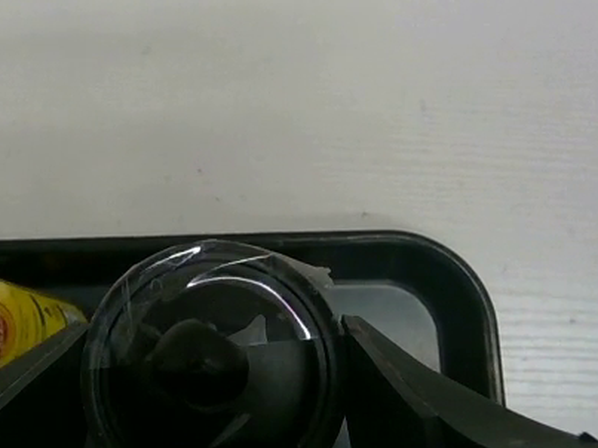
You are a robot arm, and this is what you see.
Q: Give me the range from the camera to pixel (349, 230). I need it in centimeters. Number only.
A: 23.5
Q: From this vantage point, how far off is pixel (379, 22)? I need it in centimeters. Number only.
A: 28.9
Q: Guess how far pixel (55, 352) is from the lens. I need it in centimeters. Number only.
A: 11.3
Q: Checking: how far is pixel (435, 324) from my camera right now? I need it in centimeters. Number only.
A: 24.3
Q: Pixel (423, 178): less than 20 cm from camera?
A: Nope.
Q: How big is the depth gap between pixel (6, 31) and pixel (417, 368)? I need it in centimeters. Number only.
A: 18.0
